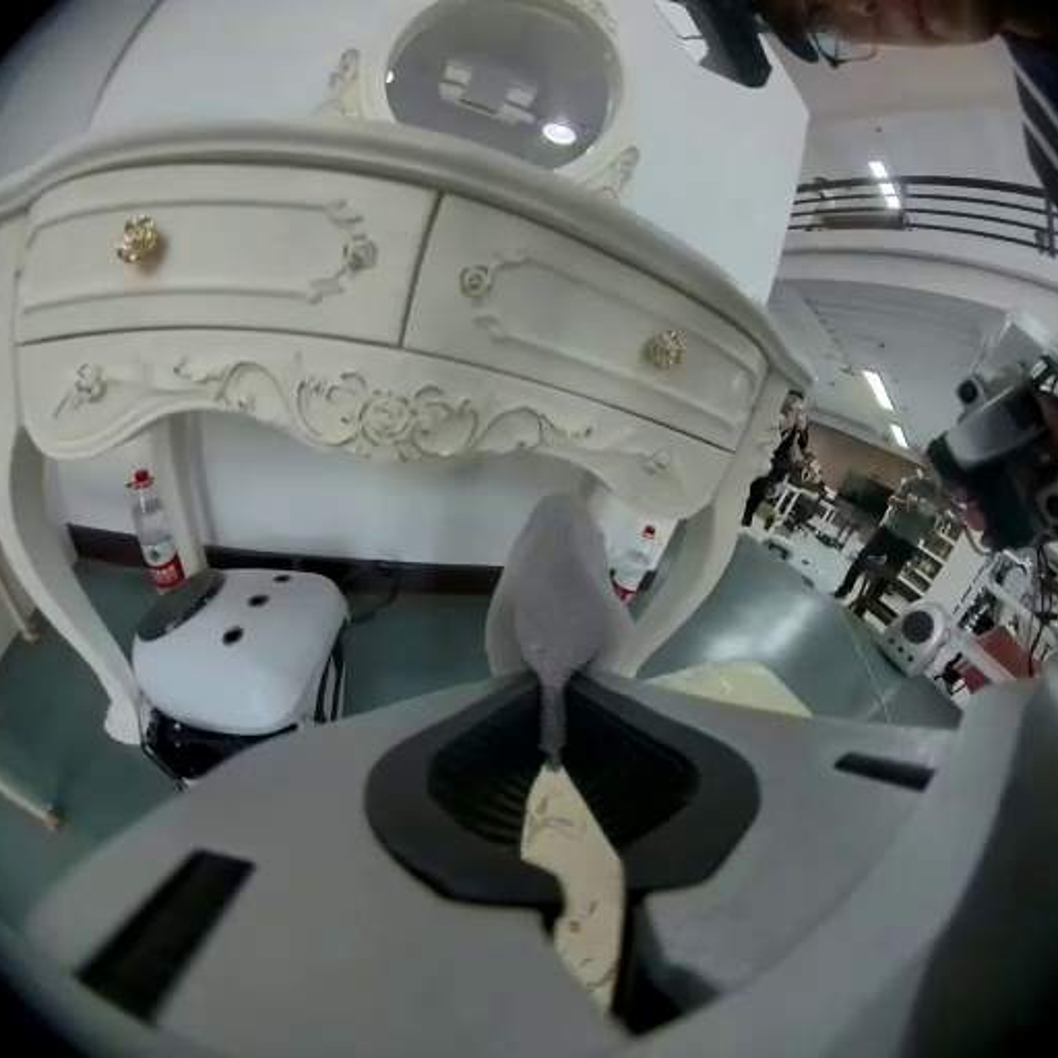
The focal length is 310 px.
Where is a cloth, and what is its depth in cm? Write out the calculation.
Position in the image: (556, 618)
Edges: (494, 596), (609, 656)
Apparent size = √((609 - 494)² + (656 - 596)²) = 130 px
Real size ≈ 4.8 cm
Depth = focal length · real size / apparent size = 310 · 4.8 / 130 = 11.4 cm
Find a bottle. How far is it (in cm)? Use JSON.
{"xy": [629, 571], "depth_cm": 94.0}
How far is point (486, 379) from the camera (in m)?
0.228
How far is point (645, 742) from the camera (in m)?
0.066
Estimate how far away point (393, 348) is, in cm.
19.5
